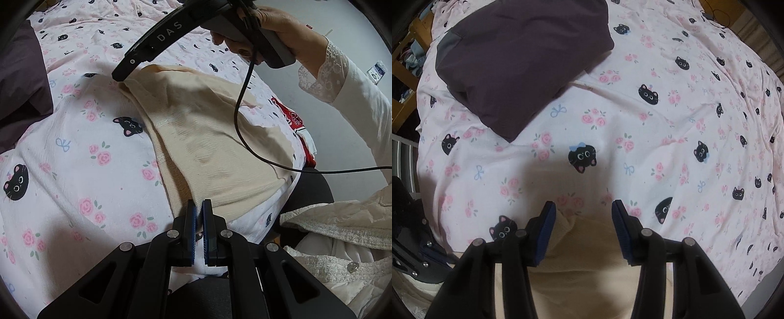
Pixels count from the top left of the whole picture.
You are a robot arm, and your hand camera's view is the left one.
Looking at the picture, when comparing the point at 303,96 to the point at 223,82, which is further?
the point at 303,96

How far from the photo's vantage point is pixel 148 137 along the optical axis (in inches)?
5.59

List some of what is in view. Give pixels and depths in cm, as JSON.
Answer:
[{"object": "bed", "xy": [80, 167], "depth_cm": 9.5}]

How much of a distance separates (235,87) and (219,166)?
0.282m

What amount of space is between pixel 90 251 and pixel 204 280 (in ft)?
0.465

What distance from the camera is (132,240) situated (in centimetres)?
9.4

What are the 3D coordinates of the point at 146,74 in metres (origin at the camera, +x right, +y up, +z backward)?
(-0.073, 0.132, -0.181)

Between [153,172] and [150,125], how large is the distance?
0.164 feet

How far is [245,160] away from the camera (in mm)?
200

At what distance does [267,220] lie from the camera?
0.894 feet

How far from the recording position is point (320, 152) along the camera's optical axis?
1117 millimetres

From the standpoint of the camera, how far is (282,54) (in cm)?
11.9

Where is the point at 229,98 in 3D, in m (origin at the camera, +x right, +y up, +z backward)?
(0.063, 0.129, -0.264)

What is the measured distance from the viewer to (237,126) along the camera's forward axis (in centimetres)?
22.2

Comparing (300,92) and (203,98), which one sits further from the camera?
(300,92)

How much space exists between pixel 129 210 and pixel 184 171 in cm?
5.7

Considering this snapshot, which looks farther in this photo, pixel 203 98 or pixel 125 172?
pixel 203 98

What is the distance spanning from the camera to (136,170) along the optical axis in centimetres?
12.1
